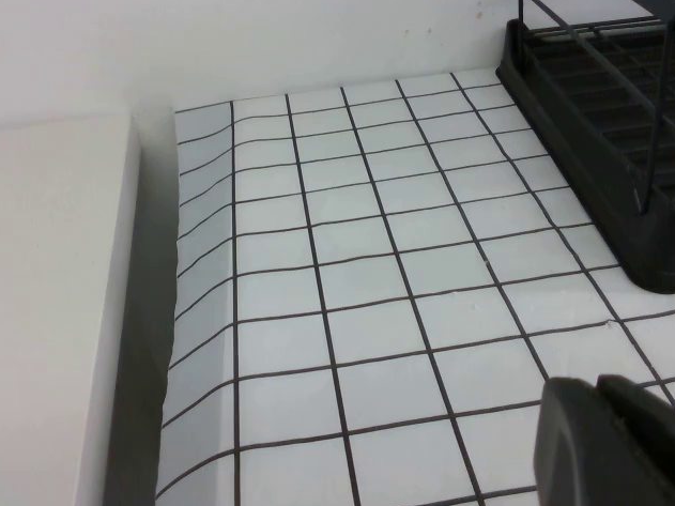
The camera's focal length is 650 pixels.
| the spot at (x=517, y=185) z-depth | 46.7 cm |
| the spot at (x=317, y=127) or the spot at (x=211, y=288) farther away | the spot at (x=317, y=127) |
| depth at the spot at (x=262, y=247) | 43.3 cm |
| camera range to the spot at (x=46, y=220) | 47.4 cm |
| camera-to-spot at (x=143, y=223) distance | 62.8 cm |
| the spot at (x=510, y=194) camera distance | 46.0 cm |
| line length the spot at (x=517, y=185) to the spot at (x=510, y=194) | 1.2 cm |
